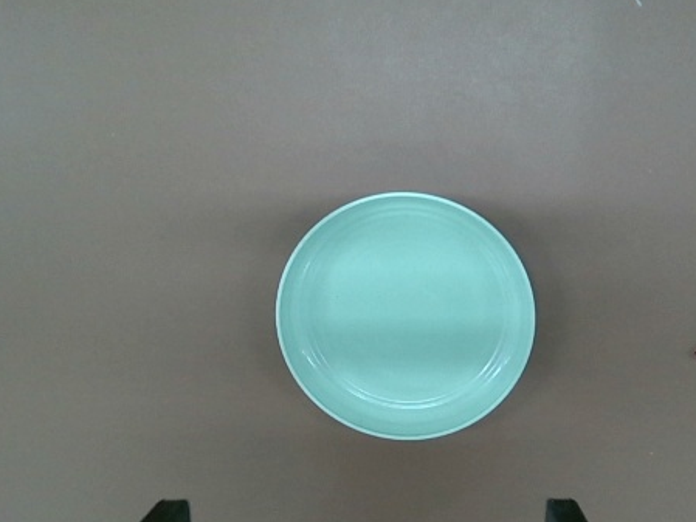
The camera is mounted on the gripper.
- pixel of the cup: No cup in view.
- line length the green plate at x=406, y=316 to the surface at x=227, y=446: 199 mm.
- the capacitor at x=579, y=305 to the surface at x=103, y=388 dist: Not in view.
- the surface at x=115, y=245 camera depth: 503 mm.
